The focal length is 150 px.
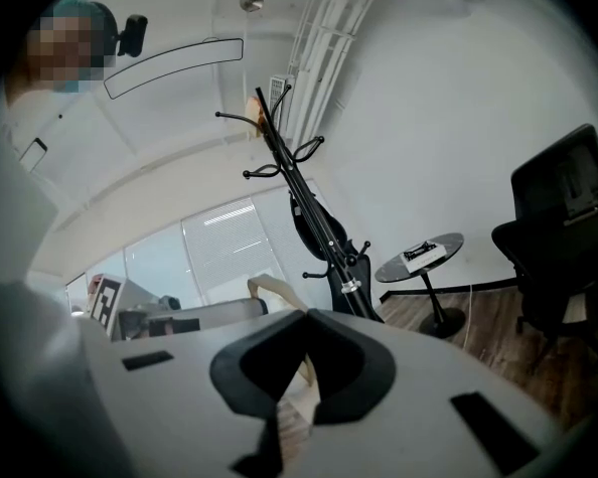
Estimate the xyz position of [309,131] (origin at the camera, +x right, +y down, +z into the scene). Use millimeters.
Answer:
(146, -1569, 1917)

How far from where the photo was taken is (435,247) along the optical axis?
2.375 ft

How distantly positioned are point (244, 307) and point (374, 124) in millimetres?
2053

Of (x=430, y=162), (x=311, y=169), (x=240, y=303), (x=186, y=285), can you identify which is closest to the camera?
(x=240, y=303)

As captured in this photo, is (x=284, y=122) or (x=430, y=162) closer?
(x=430, y=162)

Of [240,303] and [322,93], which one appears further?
[322,93]

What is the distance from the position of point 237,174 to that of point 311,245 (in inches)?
88.65

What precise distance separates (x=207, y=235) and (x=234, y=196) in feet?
2.21

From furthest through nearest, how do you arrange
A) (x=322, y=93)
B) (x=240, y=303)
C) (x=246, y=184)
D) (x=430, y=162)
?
1. (x=246, y=184)
2. (x=322, y=93)
3. (x=430, y=162)
4. (x=240, y=303)

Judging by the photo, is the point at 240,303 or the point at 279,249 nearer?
the point at 240,303

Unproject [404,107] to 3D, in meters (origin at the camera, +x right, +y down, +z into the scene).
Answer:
(0.988, -1.242, 0.959)

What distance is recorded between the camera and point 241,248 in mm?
1947

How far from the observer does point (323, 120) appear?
205.3 cm

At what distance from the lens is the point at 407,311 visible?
5.004 ft

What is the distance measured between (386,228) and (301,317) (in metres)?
2.08

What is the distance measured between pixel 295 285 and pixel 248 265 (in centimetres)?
67.2

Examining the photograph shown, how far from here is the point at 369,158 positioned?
1.64 m

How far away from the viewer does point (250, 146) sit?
7.679ft

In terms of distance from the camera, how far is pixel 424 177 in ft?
3.72

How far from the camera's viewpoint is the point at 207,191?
2.01 meters

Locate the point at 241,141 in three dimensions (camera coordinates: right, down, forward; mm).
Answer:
(-1043, -1730, 2324)

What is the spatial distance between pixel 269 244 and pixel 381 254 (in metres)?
1.61

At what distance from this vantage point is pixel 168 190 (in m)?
1.88
